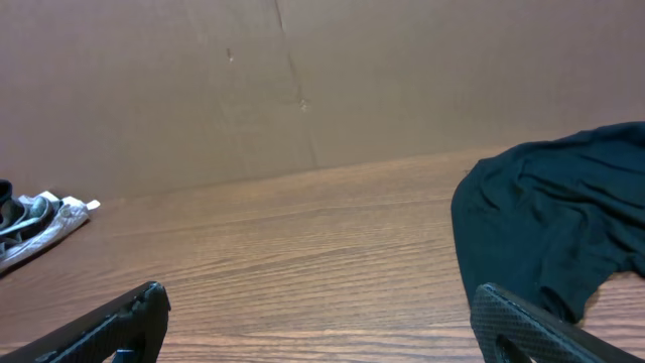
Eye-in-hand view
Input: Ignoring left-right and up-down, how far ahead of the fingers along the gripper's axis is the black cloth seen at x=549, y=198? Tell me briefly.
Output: Close to 28.5 cm.
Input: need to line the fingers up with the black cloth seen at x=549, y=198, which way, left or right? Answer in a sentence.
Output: That's right.
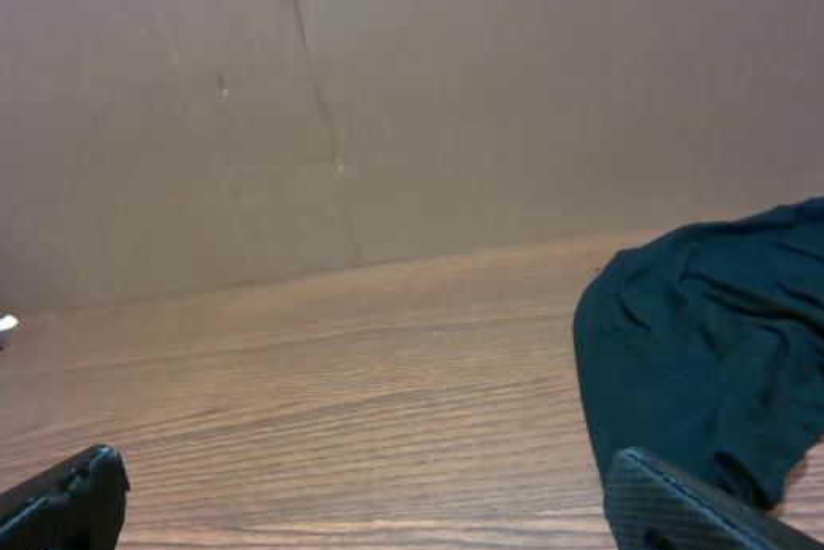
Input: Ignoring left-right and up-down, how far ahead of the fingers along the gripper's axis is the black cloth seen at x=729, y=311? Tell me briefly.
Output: Close to 28.6 cm.
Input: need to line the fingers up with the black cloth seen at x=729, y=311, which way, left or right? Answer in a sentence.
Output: That's right.
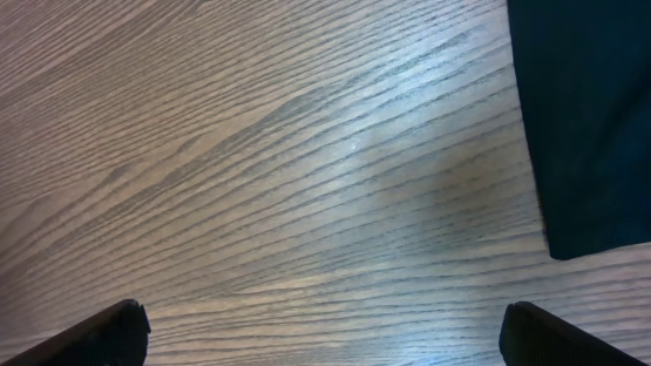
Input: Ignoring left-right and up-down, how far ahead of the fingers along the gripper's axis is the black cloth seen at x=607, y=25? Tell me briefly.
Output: Close to 13.7 cm.
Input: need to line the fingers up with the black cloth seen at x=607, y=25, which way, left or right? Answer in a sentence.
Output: That's right.
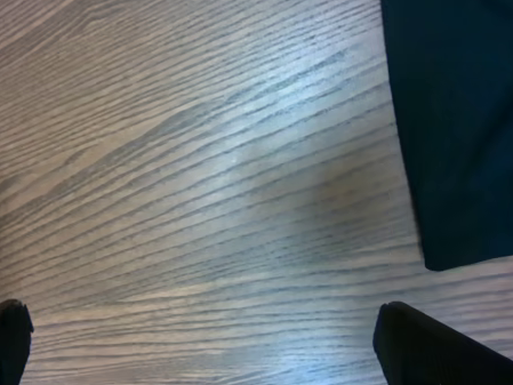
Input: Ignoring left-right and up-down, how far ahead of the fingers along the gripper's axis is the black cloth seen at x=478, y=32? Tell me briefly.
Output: Close to 13.9 cm.
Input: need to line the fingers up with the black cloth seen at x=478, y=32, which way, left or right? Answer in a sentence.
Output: That's right.
